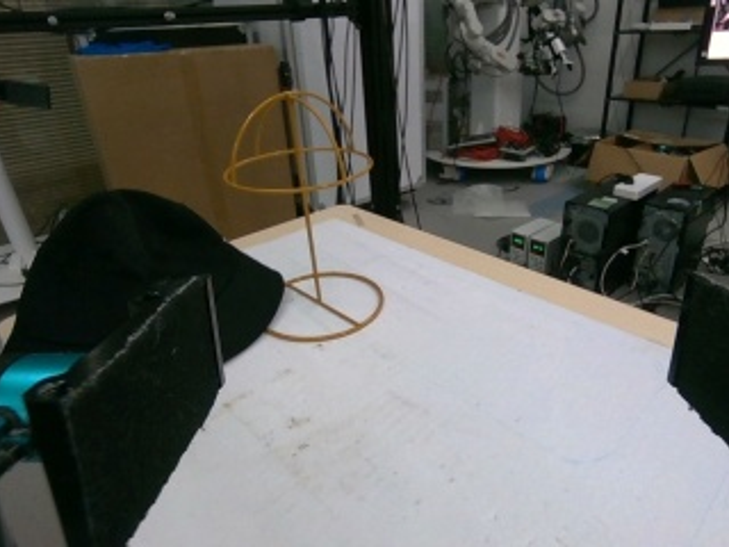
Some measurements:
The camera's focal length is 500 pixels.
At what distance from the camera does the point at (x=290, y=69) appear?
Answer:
It's 223 cm away.
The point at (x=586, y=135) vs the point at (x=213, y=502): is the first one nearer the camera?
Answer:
Nope
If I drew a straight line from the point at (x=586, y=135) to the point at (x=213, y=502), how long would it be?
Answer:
It's about 368 cm.
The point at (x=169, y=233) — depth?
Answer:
I'd say 60 cm.
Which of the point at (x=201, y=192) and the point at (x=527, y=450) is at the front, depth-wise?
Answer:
Should be the point at (x=527, y=450).
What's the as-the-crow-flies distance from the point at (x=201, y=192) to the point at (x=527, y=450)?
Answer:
198 cm or so.
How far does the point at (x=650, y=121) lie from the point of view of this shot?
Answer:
About 322 cm from the camera.
